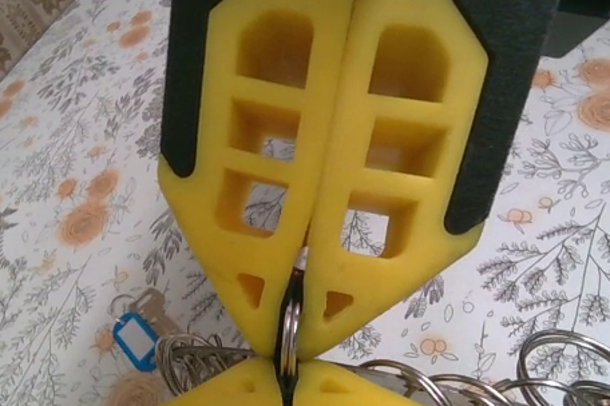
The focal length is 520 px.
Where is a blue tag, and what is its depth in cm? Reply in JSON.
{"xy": [134, 342], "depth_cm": 33.7}
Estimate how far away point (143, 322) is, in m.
0.343
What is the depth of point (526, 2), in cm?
6.9
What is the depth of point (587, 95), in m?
0.360
